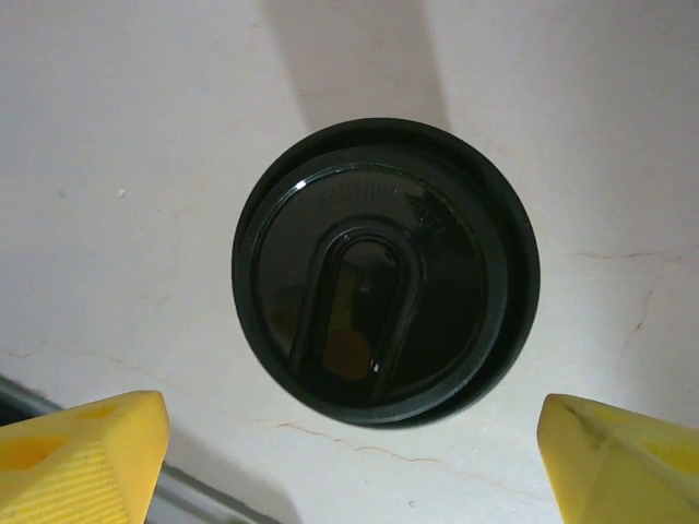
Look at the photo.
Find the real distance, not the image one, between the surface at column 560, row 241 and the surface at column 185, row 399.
approx. 24.0 cm

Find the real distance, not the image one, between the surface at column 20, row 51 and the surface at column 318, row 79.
approx. 20.8 cm

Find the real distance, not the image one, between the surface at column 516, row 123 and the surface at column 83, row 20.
approx. 26.5 cm

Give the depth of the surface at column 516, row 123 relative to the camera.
approx. 20.7 cm

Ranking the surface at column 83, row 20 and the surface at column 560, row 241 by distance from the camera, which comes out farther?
the surface at column 83, row 20

